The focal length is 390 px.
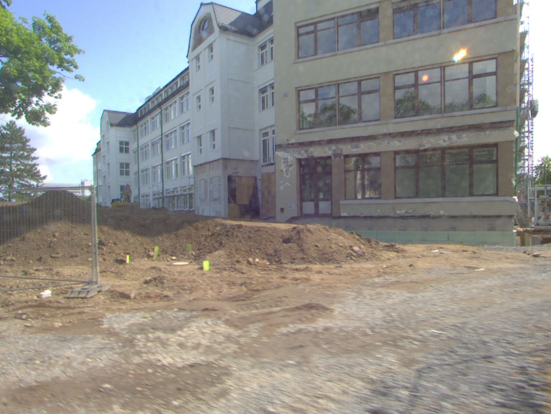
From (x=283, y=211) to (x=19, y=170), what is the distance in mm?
59209

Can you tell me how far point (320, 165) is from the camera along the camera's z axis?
29.2m

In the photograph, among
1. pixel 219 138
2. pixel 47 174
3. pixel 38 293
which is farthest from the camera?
pixel 47 174

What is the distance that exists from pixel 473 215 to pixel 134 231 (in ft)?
52.7

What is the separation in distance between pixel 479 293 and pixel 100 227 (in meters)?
11.8

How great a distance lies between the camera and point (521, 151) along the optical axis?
102 ft

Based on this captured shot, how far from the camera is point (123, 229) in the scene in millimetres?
14092

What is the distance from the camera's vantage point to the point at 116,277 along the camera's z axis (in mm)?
9367

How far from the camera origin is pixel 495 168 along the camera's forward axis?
1925 centimetres

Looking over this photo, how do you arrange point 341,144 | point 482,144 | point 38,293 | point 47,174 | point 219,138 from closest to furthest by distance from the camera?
point 38,293, point 482,144, point 341,144, point 219,138, point 47,174

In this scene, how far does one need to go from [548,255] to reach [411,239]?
7807mm

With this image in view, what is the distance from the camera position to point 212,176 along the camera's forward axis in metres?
37.5

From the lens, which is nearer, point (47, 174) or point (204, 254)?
point (204, 254)

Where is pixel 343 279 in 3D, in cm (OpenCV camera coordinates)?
(164, 166, 933)

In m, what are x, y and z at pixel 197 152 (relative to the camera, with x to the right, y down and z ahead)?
(-7.88, -5.32, 40.42)

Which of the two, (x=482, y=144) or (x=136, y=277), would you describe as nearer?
(x=136, y=277)

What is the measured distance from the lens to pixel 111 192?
7281 cm

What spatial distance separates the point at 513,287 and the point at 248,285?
5.51 m

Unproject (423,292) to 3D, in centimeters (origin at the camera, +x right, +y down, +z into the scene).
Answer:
(290, 161, 755)

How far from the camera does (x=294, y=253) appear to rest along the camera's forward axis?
1225 centimetres

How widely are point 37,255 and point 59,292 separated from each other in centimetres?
525

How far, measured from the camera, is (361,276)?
966 centimetres

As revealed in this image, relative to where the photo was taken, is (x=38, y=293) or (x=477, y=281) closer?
(x=38, y=293)
